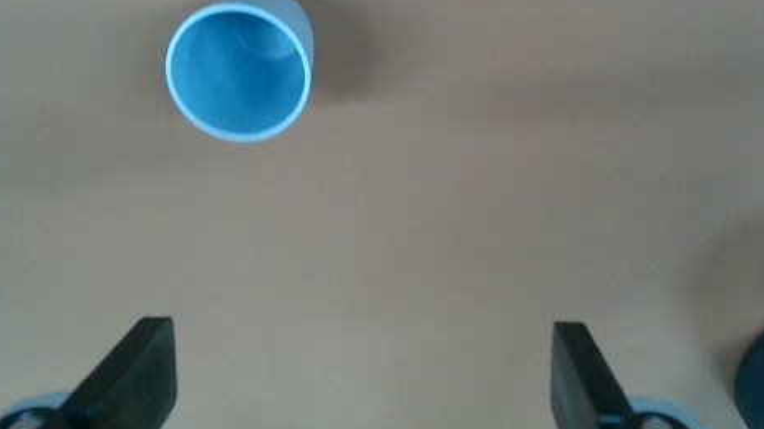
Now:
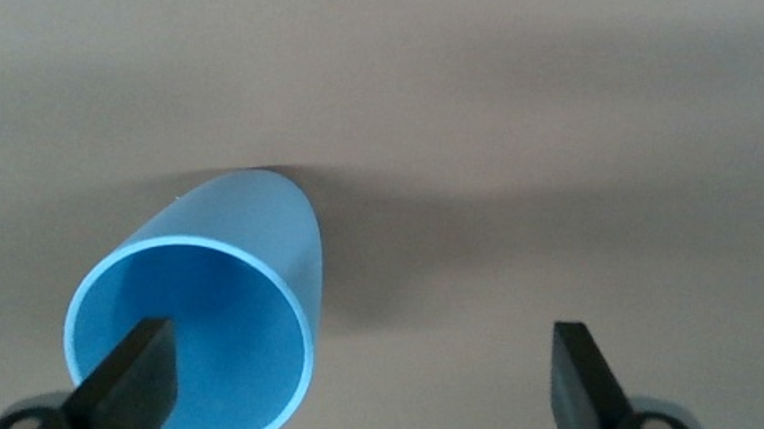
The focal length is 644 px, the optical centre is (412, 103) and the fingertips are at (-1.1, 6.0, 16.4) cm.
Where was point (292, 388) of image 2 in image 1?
[293, 105]
